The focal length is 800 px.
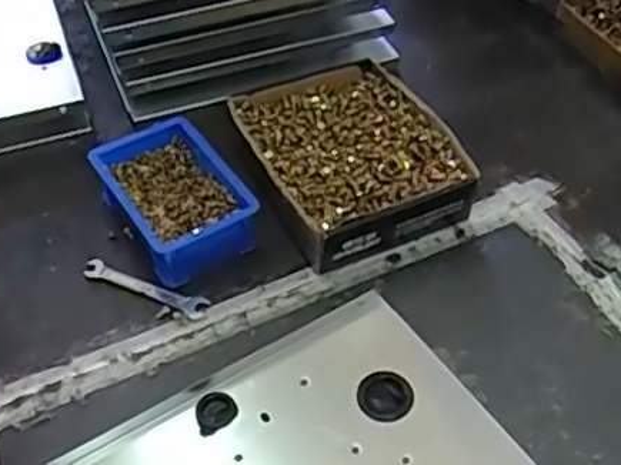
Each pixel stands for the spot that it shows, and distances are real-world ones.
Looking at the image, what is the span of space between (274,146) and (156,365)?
24.6cm

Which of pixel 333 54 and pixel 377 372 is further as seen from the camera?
pixel 333 54

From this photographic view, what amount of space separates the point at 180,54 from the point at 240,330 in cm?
32.2

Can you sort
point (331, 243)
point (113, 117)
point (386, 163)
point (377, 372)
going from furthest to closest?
point (113, 117) → point (386, 163) → point (331, 243) → point (377, 372)

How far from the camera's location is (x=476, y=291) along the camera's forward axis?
70.0 cm

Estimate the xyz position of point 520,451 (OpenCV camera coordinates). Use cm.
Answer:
(15.1, 15.8, 56.9)

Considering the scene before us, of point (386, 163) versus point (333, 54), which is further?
point (333, 54)

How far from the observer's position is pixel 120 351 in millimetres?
656

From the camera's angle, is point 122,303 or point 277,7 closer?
point 122,303

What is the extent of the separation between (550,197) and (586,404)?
24.1cm

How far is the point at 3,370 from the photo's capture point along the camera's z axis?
0.645 metres

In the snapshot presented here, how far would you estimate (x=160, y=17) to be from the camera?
80.8cm

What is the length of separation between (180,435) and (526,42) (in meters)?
0.641

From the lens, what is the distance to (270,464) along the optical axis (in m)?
0.576

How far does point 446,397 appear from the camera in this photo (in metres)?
0.603

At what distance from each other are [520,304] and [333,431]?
0.688 feet

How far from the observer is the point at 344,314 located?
65.8 cm

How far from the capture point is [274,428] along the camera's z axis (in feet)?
1.941

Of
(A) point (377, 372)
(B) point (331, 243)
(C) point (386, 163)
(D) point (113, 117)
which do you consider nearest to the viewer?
(A) point (377, 372)

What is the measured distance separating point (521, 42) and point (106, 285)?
574 mm

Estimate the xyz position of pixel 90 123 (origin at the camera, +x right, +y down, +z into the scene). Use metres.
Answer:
(-0.222, -0.110, 0.822)

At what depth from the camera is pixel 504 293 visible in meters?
0.696

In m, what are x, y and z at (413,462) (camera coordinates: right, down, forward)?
(0.074, 0.166, 0.573)
